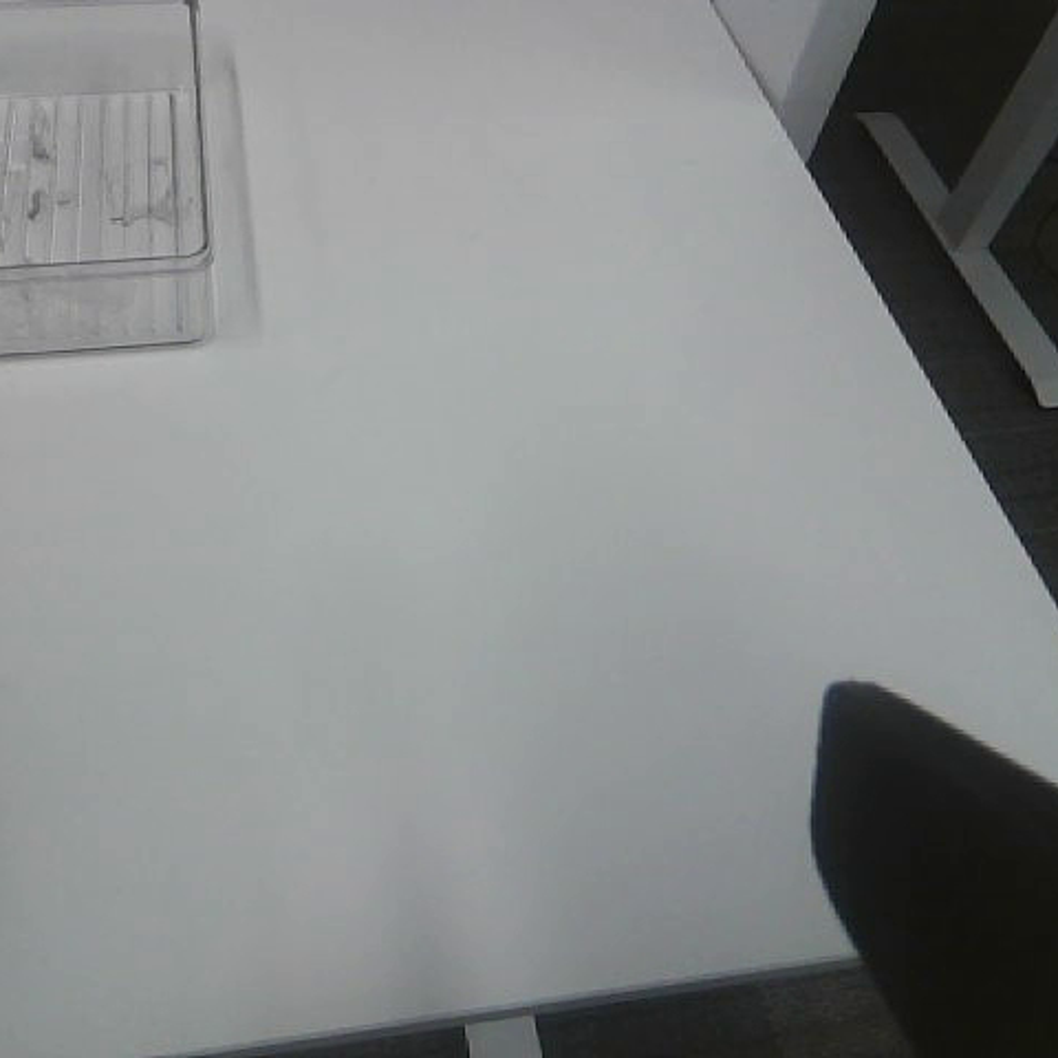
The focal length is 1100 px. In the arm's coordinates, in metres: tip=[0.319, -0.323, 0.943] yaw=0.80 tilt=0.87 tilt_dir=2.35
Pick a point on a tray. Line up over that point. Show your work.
Tray: pixel (40, 177)
Spot straight below the gripper: (334, 981)
Error right in the picture ≈ -0.139 m
Error up in the picture ≈ 0.338 m
Picture right, in the arm's axes = (cos(yaw), sin(yaw)) = (cos(0.80), sin(0.80)) = (0.697, 0.717)
Picture up, in the arm's axes = (-sin(yaw), cos(yaw)) = (-0.717, 0.697)
Move = error right * picture right + error up * picture up = -0.139 * (0.697, 0.717) + 0.338 * (-0.717, 0.697) = (-0.339, 0.136) m
Target = tip + move = (0.319, -0.323) + (-0.339, 0.136) = (-0.020, -0.187) m
Distance to move = sqrt((-0.339)^2 + 0.136^2) = 0.365 m
Lined up to begin with (within 0.02 m)? 0.365 >= 0.02, so no
